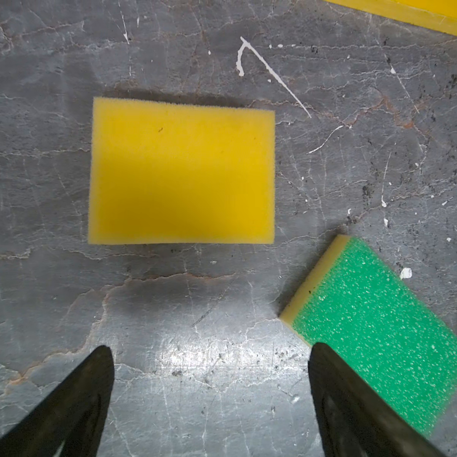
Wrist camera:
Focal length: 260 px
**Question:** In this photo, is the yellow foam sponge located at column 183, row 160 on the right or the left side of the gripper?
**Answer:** left

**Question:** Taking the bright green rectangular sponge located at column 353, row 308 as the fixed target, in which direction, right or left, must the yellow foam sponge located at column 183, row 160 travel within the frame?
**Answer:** right

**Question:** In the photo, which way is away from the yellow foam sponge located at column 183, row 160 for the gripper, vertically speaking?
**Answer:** down

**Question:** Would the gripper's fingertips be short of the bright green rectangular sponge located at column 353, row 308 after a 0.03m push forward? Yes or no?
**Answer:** yes

